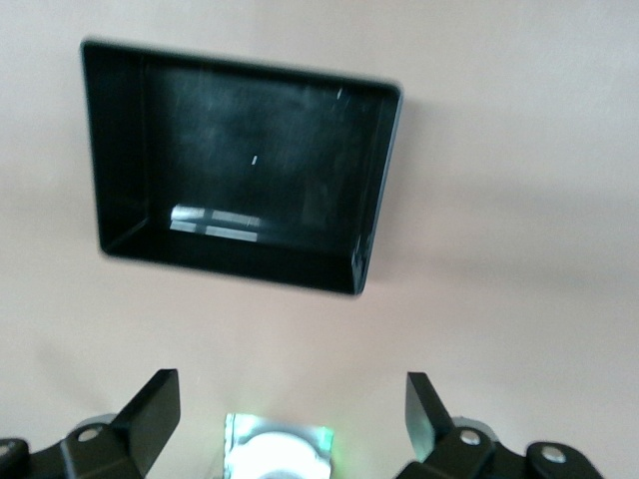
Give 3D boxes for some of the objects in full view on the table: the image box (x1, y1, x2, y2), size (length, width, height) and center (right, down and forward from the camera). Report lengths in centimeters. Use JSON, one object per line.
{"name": "black plastic tray", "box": [82, 41, 401, 294], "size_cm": [33.0, 24.0, 8.7], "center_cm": [-8.7, -8.3, 47.2]}

